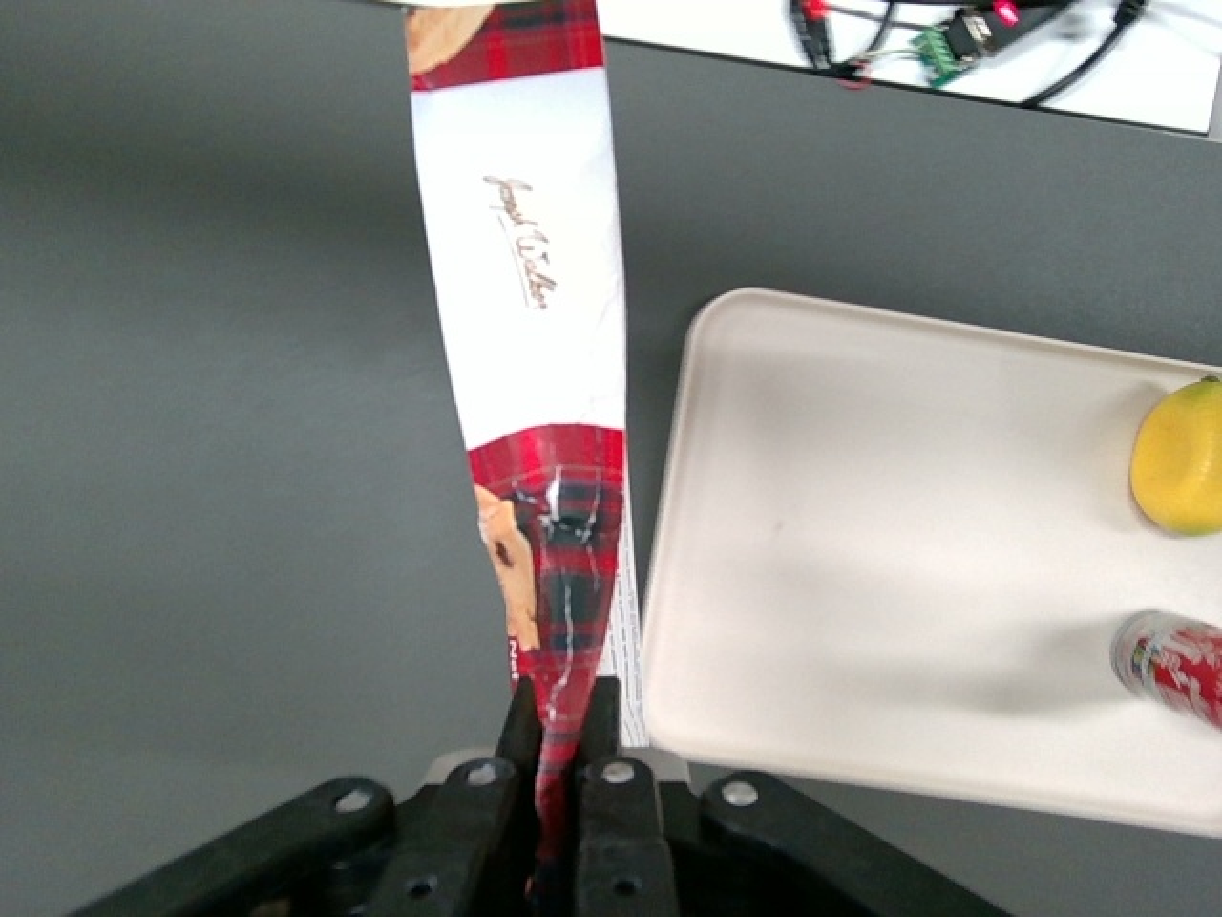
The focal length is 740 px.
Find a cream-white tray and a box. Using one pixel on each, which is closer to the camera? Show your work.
Cream-white tray: pixel (860, 535), depth ≈ 42.6 cm
Box: pixel (535, 383), depth ≈ 13.0 cm
Compare the depths: 13.0 < 42.6
Closer to the camera: box
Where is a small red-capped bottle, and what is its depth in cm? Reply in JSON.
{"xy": [1177, 667], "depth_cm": 37.6}
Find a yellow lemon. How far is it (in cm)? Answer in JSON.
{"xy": [1180, 455], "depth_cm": 39.8}
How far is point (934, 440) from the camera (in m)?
0.427
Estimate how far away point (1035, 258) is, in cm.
42.8
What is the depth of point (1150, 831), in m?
0.437
